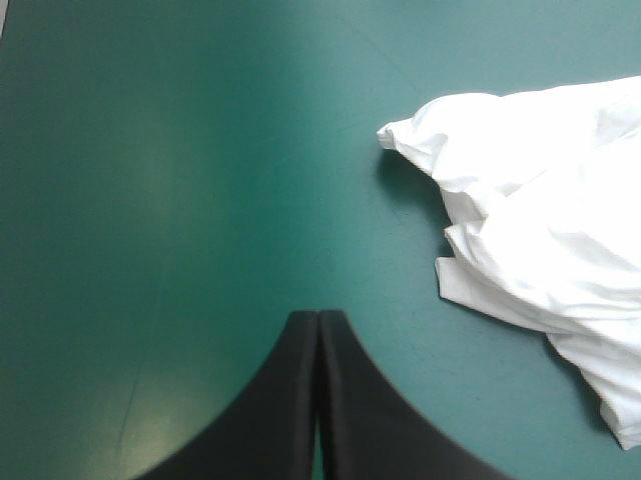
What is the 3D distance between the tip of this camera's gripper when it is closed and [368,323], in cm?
28.0

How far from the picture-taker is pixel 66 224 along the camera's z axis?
1.467 feet

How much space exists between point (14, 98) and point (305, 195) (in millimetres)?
320

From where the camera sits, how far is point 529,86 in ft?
1.49

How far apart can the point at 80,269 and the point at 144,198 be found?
0.265 feet

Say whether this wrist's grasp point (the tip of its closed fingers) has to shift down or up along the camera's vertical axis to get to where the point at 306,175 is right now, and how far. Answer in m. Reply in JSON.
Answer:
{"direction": "up", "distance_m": 0.068}

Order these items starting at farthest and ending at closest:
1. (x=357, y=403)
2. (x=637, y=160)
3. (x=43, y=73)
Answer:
1. (x=43, y=73)
2. (x=637, y=160)
3. (x=357, y=403)

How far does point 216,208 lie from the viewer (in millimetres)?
440

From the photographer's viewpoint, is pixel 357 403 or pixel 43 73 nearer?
pixel 357 403

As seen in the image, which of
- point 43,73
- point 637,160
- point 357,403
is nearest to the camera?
point 357,403

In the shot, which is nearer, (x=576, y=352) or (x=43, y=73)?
(x=576, y=352)

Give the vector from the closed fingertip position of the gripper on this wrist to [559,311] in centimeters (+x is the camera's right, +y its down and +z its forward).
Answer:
(16.2, 3.3, 21.7)

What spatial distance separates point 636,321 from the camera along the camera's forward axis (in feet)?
1.10

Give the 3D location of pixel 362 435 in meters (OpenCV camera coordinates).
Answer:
(0.006, 0.030, 0.068)

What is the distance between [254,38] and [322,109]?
111 millimetres

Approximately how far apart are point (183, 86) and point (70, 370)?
10.86 inches

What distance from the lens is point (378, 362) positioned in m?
0.38

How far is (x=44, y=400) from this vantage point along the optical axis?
392 millimetres

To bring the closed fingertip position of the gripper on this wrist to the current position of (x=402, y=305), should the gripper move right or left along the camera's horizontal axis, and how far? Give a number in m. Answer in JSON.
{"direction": "right", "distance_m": 0.067}

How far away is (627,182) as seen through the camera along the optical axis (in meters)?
0.36

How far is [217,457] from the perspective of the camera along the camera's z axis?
0.06 m

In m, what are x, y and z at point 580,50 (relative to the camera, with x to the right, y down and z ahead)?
(0.243, -0.153, 0.461)

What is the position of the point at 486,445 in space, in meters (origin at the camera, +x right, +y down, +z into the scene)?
(0.120, 0.163, 0.352)

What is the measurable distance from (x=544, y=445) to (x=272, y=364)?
0.34m

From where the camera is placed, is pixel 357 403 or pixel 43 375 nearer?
pixel 357 403

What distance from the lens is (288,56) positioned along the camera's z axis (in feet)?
1.62

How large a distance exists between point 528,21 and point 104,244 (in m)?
0.44
